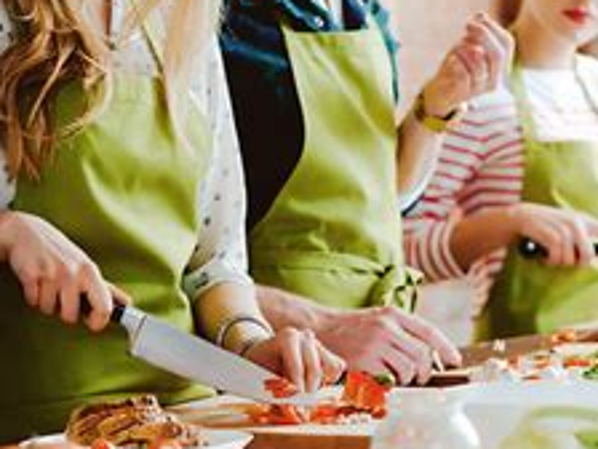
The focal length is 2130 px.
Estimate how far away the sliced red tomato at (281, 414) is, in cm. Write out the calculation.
Opposite edges: (249, 414), (307, 414)
Physical span ≈ 6.4 cm
Span in the image = 307 - 249 = 58 px
Depth = focal length · physical span / span in the image = 2130 · 6.4 / 58 = 235.0 cm
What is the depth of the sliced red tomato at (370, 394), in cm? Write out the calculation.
Opposite edges: (343, 385), (387, 398)
Physical span ≈ 5.4 cm
Span in the image = √((387 - 343)² + (398 - 385)²) = 46 px
Depth = focal length · physical span / span in the image = 2130 · 5.4 / 46 = 250.0 cm
